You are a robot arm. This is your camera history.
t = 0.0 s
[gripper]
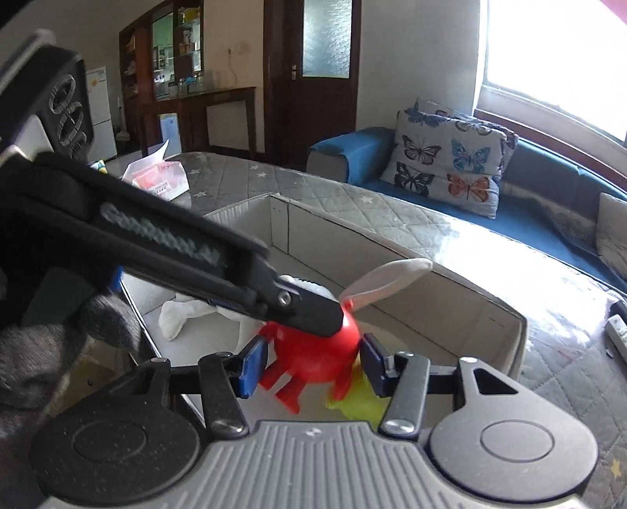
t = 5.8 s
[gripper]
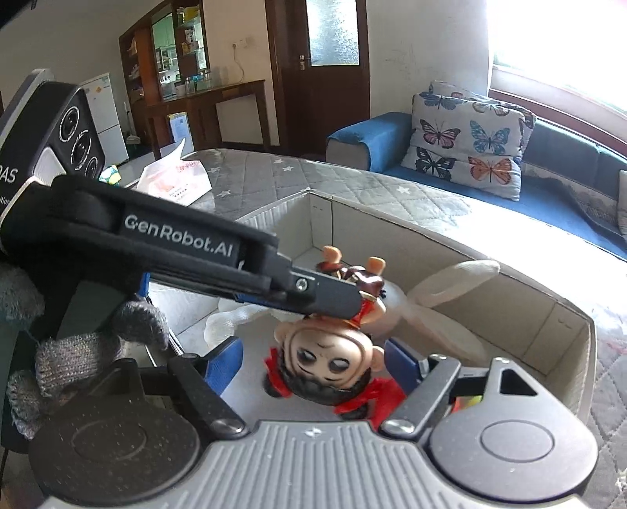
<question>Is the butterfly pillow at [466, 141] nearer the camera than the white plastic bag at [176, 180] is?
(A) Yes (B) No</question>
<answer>B</answer>
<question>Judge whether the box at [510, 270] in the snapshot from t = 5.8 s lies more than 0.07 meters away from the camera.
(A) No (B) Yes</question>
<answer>B</answer>
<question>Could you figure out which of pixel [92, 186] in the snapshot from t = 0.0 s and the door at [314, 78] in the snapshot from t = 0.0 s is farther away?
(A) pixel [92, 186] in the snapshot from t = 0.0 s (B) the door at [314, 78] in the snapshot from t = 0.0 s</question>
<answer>B</answer>
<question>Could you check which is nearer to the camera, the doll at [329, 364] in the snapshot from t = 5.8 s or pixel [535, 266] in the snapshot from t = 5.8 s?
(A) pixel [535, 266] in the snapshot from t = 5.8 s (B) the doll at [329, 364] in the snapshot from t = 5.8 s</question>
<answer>B</answer>
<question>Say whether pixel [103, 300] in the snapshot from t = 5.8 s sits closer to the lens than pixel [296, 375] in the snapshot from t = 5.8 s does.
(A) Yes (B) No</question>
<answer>A</answer>
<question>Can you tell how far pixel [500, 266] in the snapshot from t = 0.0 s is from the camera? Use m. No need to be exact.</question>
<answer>0.3 meters</answer>
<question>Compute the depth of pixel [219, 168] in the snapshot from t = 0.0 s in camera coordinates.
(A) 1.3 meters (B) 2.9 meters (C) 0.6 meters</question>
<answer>C</answer>
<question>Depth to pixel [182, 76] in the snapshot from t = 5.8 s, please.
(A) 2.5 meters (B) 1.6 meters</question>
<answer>A</answer>
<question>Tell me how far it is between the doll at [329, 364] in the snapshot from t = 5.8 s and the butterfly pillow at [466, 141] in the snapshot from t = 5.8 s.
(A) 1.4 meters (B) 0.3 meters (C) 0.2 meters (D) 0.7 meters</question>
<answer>A</answer>
